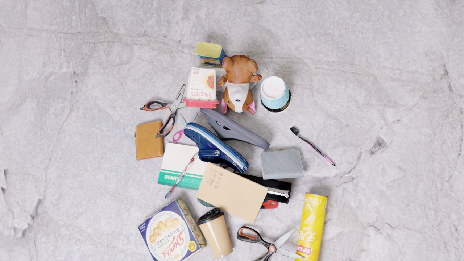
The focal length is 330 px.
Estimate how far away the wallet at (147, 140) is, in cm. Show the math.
Opposite edges: (149, 122), (149, 158)
True span across the line of sight ≈ 13.1 cm
Apparent span = 158 - 122 = 36 px
Depth = focal length · true span / apparent span = 330 · 13.1 / 36 = 120.1 cm
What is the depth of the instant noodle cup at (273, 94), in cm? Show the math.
Opposite edges: (275, 76), (276, 113)
True span across the line of sight ≈ 12.1 cm
Apparent span = √((276 - 275)² + (113 - 76)²) = 37 px
Depth = focal length · true span / apparent span = 330 · 12.1 / 37 = 107.9 cm
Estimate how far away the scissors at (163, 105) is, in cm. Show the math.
Opposite edges: (140, 109), (185, 86)
True span across the line of sight ≈ 18.4 cm
Apparent span = √((185 - 140)² + (109 - 86)²) = 51 px
Depth = focal length · true span / apparent span = 330 · 18.4 / 51 = 119.1 cm
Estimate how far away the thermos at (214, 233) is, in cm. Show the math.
Opposite edges: (206, 212), (228, 254)
True span across the line of sight ≈ 15.2 cm
Apparent span = √((228 - 206)² + (254 - 212)²) = 47 px
Depth = focal length · true span / apparent span = 330 · 15.2 / 47 = 106.7 cm
